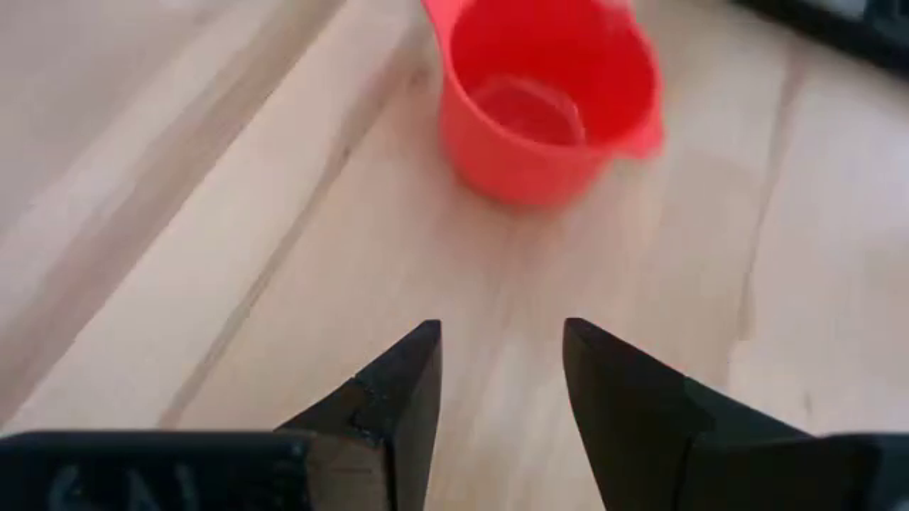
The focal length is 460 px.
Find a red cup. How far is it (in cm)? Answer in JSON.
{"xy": [540, 92], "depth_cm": 22.3}
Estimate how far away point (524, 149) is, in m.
0.166
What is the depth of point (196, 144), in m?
0.194
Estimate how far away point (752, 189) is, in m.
0.235
